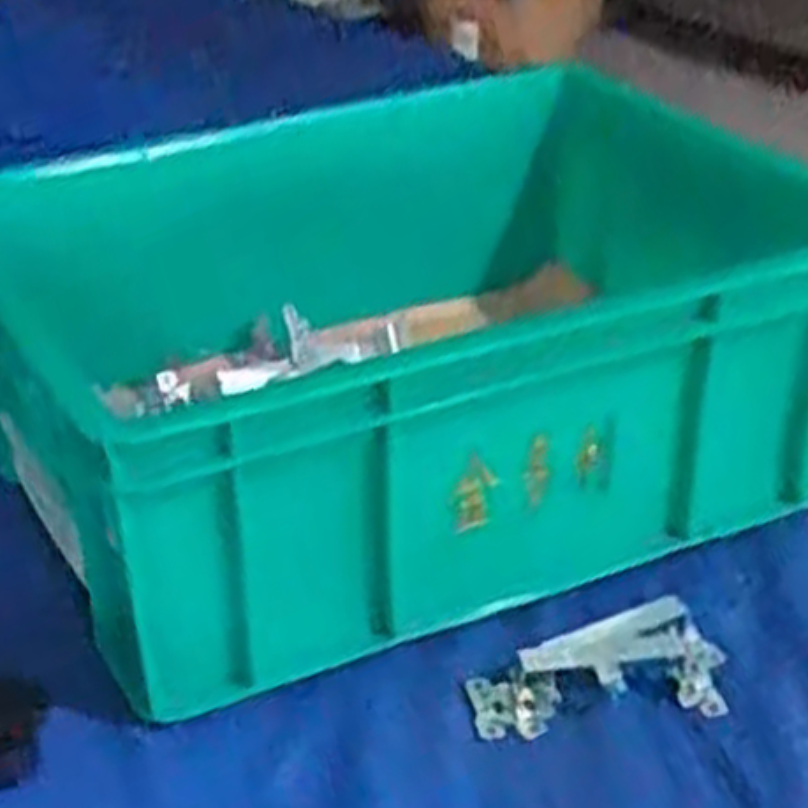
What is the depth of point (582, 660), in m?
0.58
